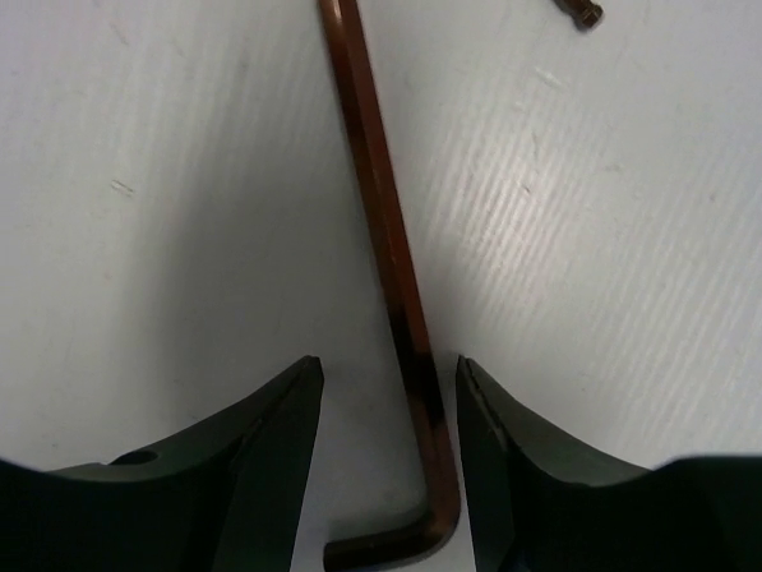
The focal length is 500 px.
<question>How far away does the brown hex key located at 410,543 sit from the point where this was shot?</question>
<answer>15.9 centimetres.</answer>
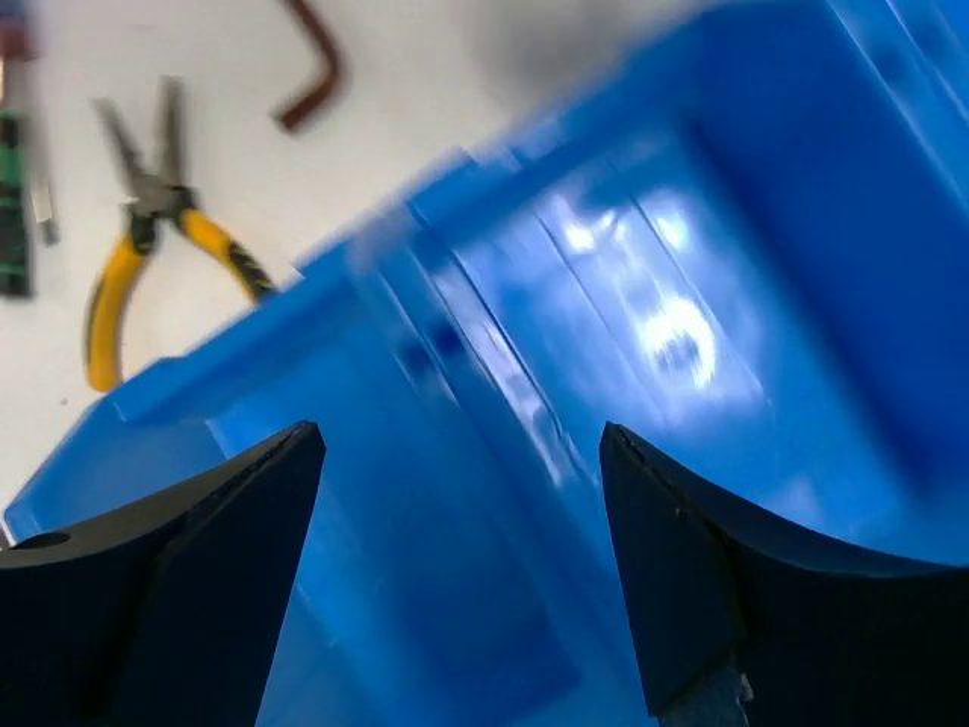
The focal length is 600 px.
<question>How far away does the brown hex key sit from the point where this was shot?</question>
<answer>29.0 centimetres.</answer>
